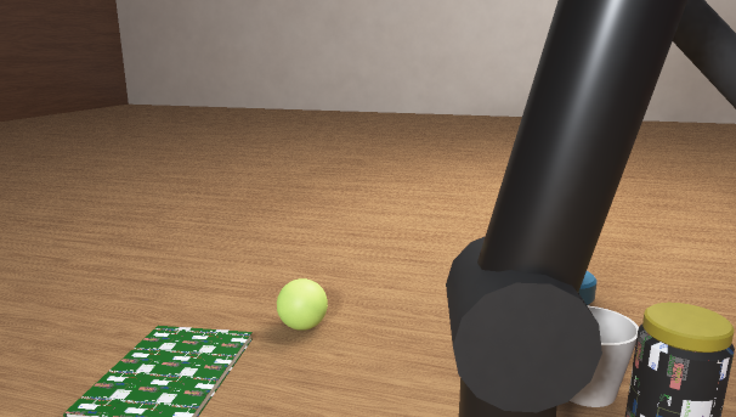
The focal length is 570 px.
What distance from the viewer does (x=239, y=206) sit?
137.4 centimetres

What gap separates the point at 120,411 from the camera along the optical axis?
1.906 feet

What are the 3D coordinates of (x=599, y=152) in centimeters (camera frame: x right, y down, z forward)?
(13.3, -3.2, 32.9)

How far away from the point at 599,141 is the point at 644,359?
27.2 centimetres

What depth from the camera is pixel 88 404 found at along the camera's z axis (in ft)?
1.946

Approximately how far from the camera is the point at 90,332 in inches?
30.14

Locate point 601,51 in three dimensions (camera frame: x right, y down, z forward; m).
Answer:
(0.128, -0.086, 0.315)

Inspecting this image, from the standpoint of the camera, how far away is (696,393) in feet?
1.573

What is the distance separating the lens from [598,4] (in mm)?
314

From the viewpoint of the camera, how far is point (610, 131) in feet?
1.071

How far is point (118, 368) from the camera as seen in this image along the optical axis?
2.161ft

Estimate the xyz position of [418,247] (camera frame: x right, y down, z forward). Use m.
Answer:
(0.096, 0.074, 1.087)

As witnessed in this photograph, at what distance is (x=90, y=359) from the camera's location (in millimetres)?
699

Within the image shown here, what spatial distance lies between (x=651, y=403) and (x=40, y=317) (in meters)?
0.774
